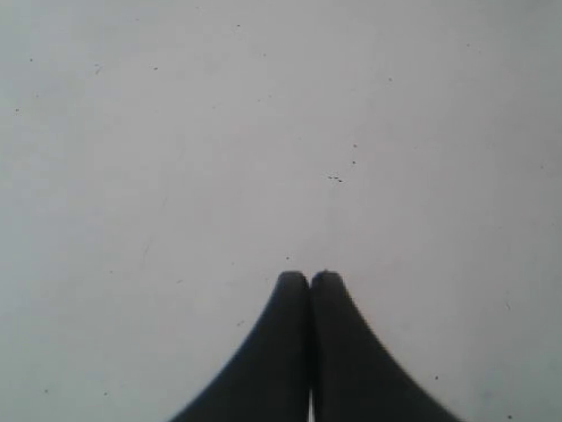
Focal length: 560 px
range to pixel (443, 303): 10 in
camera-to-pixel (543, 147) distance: 12 in
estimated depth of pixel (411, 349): 10 in
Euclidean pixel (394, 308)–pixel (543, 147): 5 in
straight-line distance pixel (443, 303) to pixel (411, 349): 1 in
